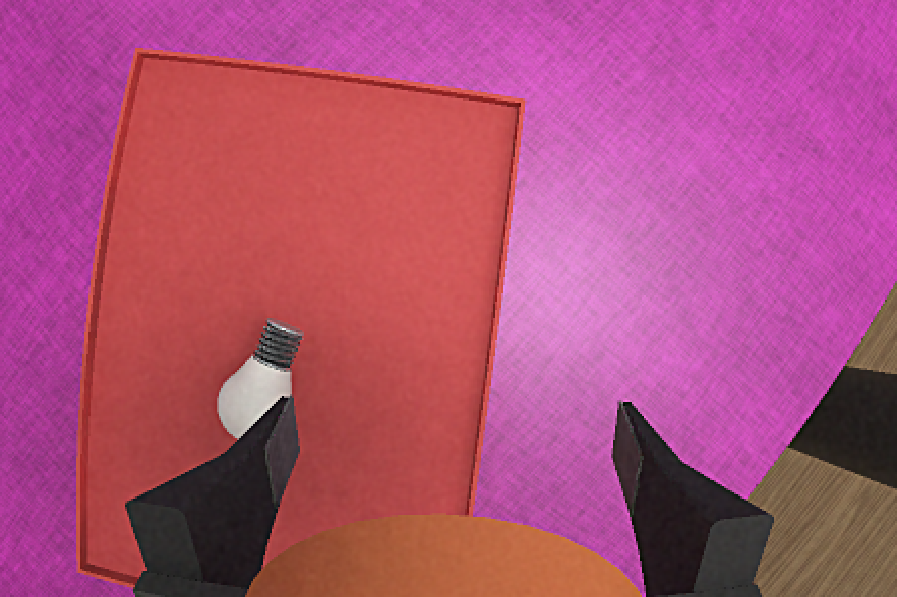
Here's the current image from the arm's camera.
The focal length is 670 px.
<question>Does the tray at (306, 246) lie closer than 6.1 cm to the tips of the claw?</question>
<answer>nope</answer>
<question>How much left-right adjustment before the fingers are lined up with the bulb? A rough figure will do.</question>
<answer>Maybe 8 cm left.</answer>
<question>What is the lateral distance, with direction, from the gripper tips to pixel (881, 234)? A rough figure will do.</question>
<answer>Something like 23 cm right.</answer>
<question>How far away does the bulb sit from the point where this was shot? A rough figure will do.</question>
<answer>Roughly 24 cm.</answer>
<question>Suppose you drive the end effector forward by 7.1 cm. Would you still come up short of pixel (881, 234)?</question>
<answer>yep</answer>
